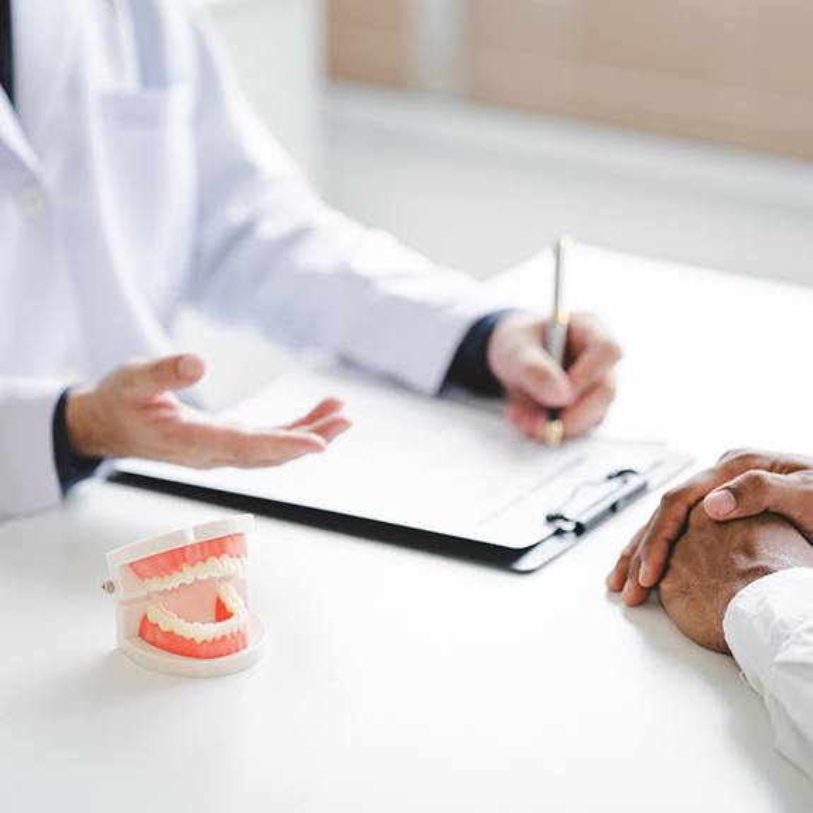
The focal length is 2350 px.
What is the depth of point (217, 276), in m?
1.68
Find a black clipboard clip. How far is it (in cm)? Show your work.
Pixel: (597, 502)
Edge pixels: (553, 528), (644, 475)
Apparent span = sqrt((644 - 553)**2 + (528 - 475)**2) = 105 px
Real span ~ 5.9 cm
Distance from the camera = focal length * real span / apparent span = 2350 * 5.9 / 105 = 132.0 cm
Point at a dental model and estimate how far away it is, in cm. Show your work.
Pixel: (187, 600)
Edge pixels: (173, 532), (204, 676)
Apparent span = sqrt((204 - 173)**2 + (676 - 532)**2) = 147 px
Real span ~ 7.4 cm
Distance from the camera = focal length * real span / apparent span = 2350 * 7.4 / 147 = 118.3 cm
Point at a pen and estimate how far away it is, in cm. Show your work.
Pixel: (556, 337)
Edge pixels: (553, 444), (564, 235)
Apparent span = sqrt((564 - 553)**2 + (444 - 235)**2) = 209 px
Real span ~ 13.0 cm
Distance from the camera = focal length * real span / apparent span = 2350 * 13.0 / 209 = 146.2 cm
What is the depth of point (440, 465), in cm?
137.5
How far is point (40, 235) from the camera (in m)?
1.54
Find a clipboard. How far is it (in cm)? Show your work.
Pixel: (426, 474)
Edge pixels: (125, 461), (680, 470)
Apparent span = sqrt((680 - 125)**2 + (470 - 461)**2) = 555 px
Real span ~ 32.0 cm
Distance from the camera = focal length * real span / apparent span = 2350 * 32.0 / 555 = 135.5 cm
